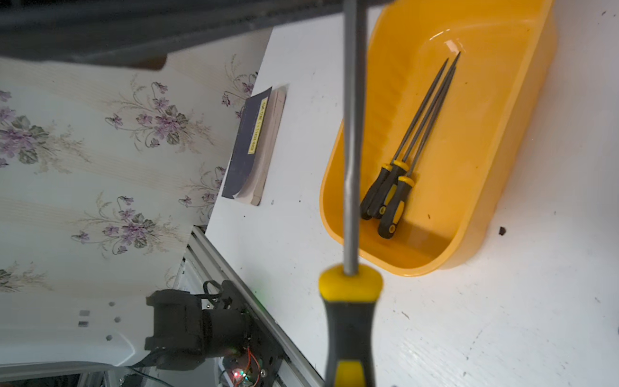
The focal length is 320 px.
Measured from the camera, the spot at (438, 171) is 30.0 cm away.
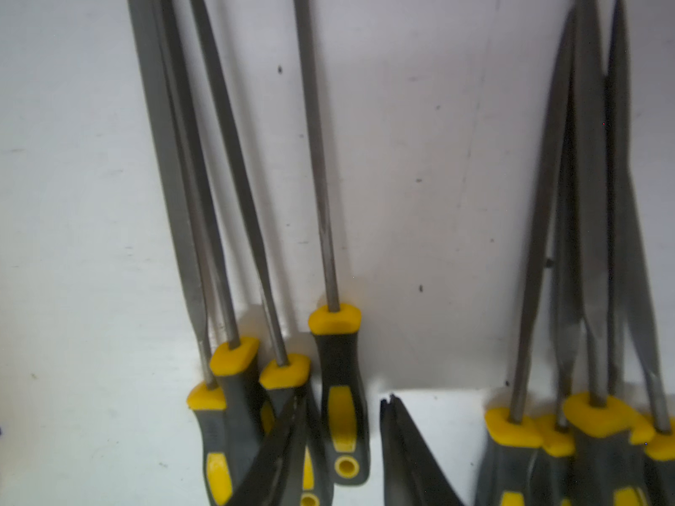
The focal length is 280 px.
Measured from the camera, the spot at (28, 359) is 11.1 cm away.
